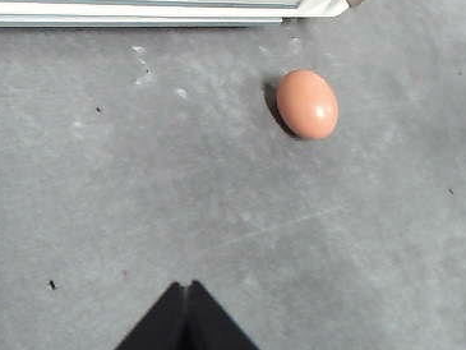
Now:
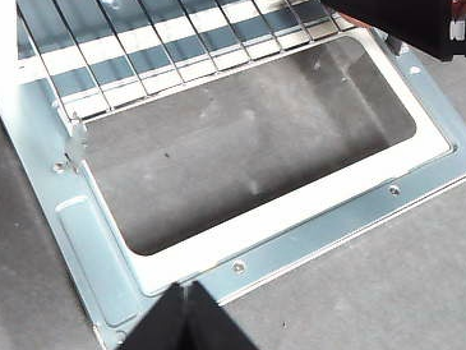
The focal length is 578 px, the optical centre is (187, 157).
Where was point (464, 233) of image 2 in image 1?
[356, 239]
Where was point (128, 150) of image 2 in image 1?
[59, 94]
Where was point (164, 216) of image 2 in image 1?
[87, 164]
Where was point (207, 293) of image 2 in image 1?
on the gripper
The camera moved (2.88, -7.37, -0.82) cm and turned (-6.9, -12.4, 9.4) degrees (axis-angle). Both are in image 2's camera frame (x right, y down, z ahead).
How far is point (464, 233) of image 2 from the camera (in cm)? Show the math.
In image 1: (356, 239)
Lens distortion: small
With the camera's turn undone = (356, 239) rotated by (6.9, 12.4, -9.4) degrees = (508, 131)
Shift in y = 131 - 233 = -102 px
Pixels from centre = 131 - 157 = -26 px
Depth = (focal length * move down - pixels from centre * move ahead) / shift = (578 * (-7.37) - (-26) * (-0.82)) / (-102) = (-4259.86 - 21.32) / (-102) = -4281.18 / (-102) = 42.0 cm
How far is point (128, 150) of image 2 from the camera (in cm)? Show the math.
In image 1: (59, 94)
Lens distortion: small
With the camera's turn undone = (59, 94) rotated by (6.9, 12.4, -9.4) degrees = (170, 37)
Shift in y = 37 - 150 = -113 px
Pixels from centre = 37 - 157 = -120 px
Depth = (focal length * move down - pixels from centre * move ahead) / shift = (578 * (-7.37) - (-120) * (-0.82)) / (-113) = (-4259.86 - 98.4) / (-113) = -4358.26 / (-113) = 38.6 cm
